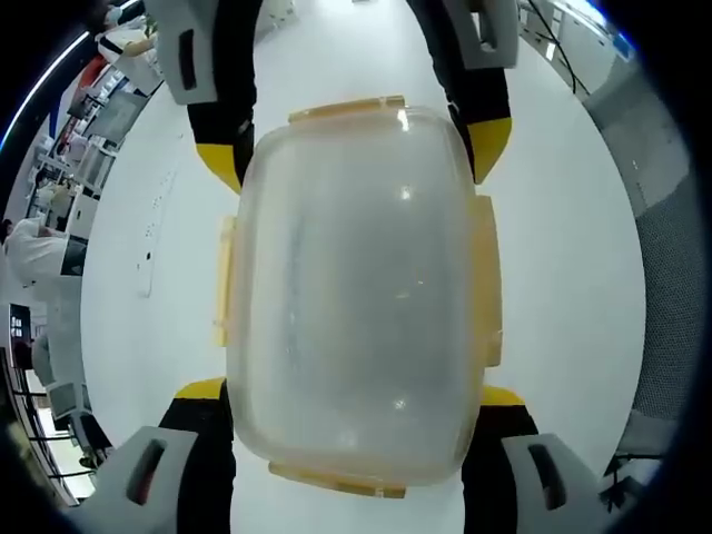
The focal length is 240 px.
Prompt: From this vantage point, how far off is the spot at pixel (535, 368)? Report lengths in cm. Tell me briefly.
Response: Approximately 11.9 centimeters.

Prompt: Compare the depth of the spot at pixel (517, 205) and the spot at pixel (521, 411); which is closer to the camera? Tell me briefly.
Response: The nearer one is the spot at pixel (521, 411).

Prompt: Of the spot at pixel (506, 166) and the spot at pixel (248, 174), which one is farther from the camera? Tell me briefly.
Response: The spot at pixel (506, 166) is the farther one.

Prompt: Tell me the distance from the camera to the spot at pixel (503, 267). Report lengths in cm. Tell me briefly.
Response: Looks like 13.6 centimeters.

